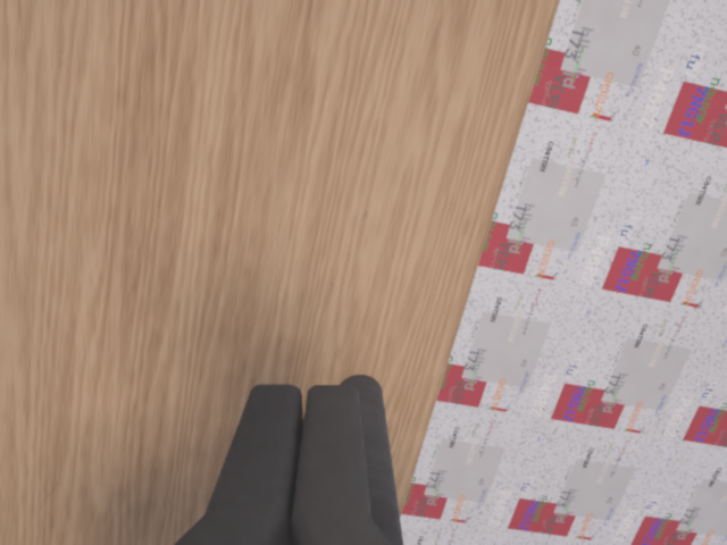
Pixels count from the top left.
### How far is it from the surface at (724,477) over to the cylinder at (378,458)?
approximately 1328mm

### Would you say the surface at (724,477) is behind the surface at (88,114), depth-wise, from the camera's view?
yes

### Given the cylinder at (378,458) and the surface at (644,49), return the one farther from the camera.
the surface at (644,49)

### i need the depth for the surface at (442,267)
approximately 215mm

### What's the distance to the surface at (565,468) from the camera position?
approximately 1219mm

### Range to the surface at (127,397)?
approximately 229mm

